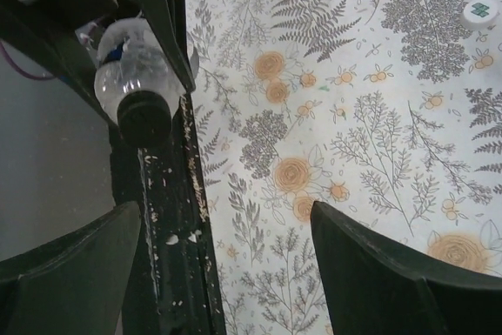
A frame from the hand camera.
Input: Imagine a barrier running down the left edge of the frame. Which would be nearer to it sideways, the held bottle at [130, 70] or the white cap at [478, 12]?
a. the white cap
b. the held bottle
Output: b. the held bottle
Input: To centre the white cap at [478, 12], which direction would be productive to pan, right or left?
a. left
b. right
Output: b. right
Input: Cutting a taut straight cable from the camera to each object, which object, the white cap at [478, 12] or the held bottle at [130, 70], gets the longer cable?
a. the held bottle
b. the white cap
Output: b. the white cap
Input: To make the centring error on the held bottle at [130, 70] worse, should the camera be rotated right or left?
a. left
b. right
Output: b. right
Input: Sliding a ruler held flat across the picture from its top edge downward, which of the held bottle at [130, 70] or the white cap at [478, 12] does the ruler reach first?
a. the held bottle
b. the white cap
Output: b. the white cap
